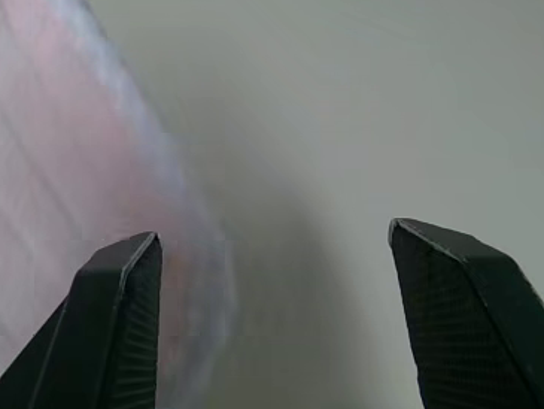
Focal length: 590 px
Input: How far is point [429, 242] from where the picture was taken?
Options: 14.3 centimetres | 23.2 centimetres | 8.8 centimetres
Output: 8.8 centimetres
Input: Please identify which of point [0, 24] and point [9, 230] is nearest the camera.
Options: point [9, 230] | point [0, 24]
Output: point [9, 230]
Input: Guess how far point [525, 373] is from the lens.
Options: 11.3 centimetres | 3.5 centimetres | 2.0 centimetres | 6.3 centimetres
Output: 6.3 centimetres
Input: Would you say point [494, 405] is behind point [251, 132], depth-wise, from the camera's view?
Options: Yes | No
Output: No
Input: Does point [494, 382] lie beyond 3.7 centimetres of the camera?
Options: Yes | No
Output: Yes
Input: How far off is point [251, 132] from point [494, 382]?
Options: 20.2 centimetres | 62.4 centimetres | 35.5 centimetres | 11.5 centimetres
Output: 11.5 centimetres
Input: How long would a straight line from point [494, 405] to point [525, 373] be?
Output: 0.7 centimetres
